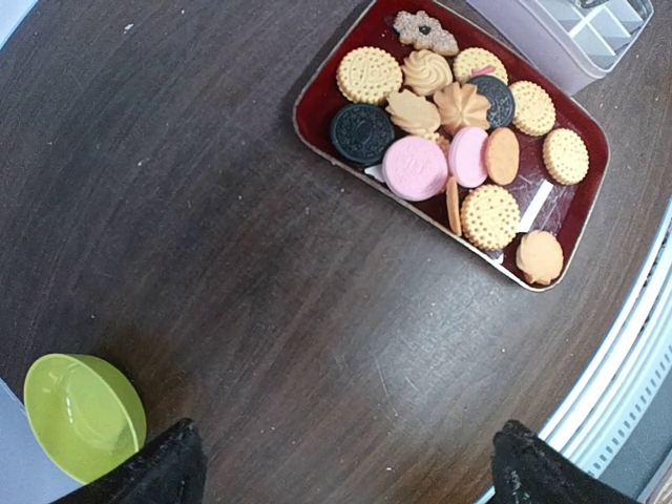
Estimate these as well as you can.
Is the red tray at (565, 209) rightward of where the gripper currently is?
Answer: yes
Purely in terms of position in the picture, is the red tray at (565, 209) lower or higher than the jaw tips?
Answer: The red tray at (565, 209) is higher in the picture.
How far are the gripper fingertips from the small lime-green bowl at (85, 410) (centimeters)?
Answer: 26.8 cm in a straight line.
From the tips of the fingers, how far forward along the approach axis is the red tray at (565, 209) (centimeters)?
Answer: 19.2 cm.
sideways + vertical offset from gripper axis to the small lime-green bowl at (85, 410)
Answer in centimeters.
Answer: Go 22.2 cm to the left and 12.0 cm down.
